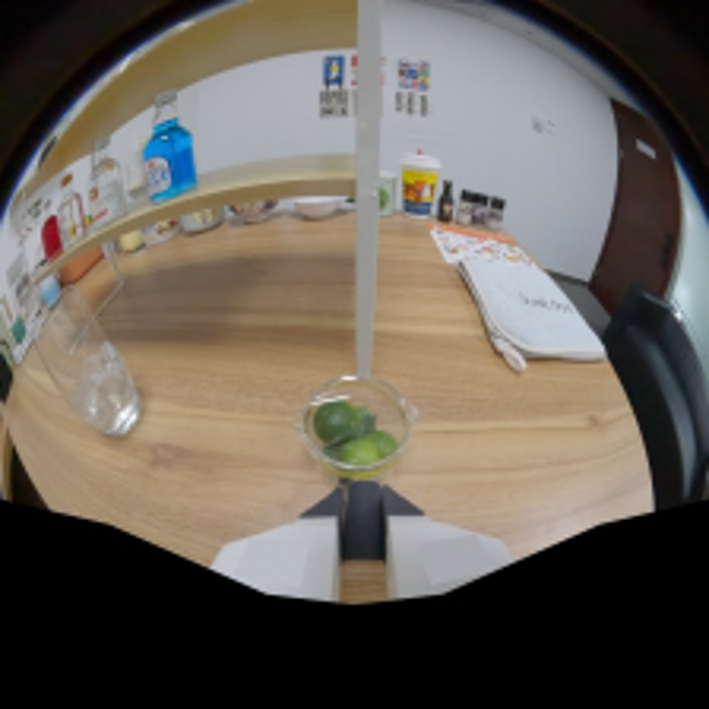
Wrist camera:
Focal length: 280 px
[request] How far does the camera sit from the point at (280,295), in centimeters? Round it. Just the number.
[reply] 32
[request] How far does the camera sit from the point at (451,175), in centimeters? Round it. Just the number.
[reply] 153
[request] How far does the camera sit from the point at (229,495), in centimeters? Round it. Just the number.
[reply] 16
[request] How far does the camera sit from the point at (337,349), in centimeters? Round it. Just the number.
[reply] 26
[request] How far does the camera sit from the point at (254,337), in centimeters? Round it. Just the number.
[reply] 27
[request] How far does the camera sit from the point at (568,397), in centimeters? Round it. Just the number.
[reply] 22
